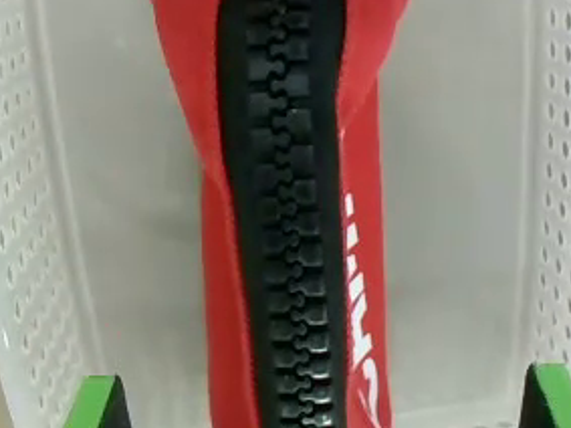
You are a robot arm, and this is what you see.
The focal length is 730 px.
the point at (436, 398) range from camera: 0.320m.
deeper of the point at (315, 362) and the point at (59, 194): The point at (59, 194).
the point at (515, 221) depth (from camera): 0.293m.
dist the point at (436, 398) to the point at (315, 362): 0.152m.
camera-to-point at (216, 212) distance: 0.195m.
